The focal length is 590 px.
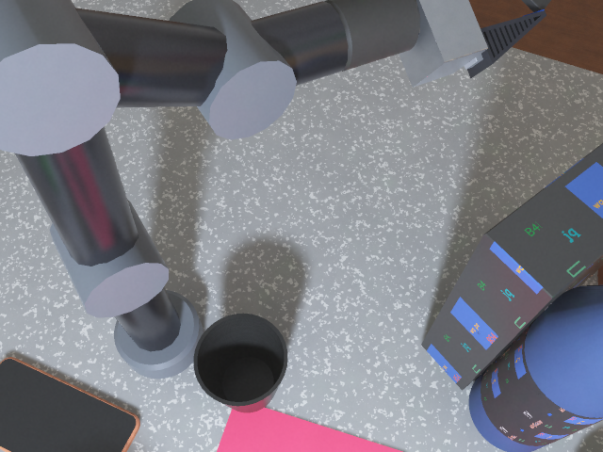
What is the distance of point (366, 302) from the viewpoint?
0.571m

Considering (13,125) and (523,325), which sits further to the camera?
(523,325)

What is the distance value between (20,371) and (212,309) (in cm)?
17.9

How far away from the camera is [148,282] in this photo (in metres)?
0.388

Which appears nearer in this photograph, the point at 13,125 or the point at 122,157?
the point at 13,125

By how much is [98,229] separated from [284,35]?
0.504 ft

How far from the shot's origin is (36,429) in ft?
1.655

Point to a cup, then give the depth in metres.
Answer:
(241,362), 0.537 metres

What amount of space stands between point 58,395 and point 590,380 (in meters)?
0.426

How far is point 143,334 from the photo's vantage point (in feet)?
1.554

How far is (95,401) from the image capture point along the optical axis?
0.516 metres

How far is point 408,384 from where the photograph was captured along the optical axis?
532mm

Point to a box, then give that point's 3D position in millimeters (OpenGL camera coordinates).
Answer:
(521, 271), at (131, -27, -350)

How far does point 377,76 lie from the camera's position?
2.349ft

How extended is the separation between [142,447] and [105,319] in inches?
4.99

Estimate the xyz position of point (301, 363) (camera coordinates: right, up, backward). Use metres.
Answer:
(0.000, -0.127, -0.542)

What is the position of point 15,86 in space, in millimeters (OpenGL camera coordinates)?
(-108, 53, -221)

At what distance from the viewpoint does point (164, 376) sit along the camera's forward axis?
1.722ft

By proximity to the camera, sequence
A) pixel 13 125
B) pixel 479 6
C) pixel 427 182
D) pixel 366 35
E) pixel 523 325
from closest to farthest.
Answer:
pixel 13 125 → pixel 366 35 → pixel 523 325 → pixel 427 182 → pixel 479 6
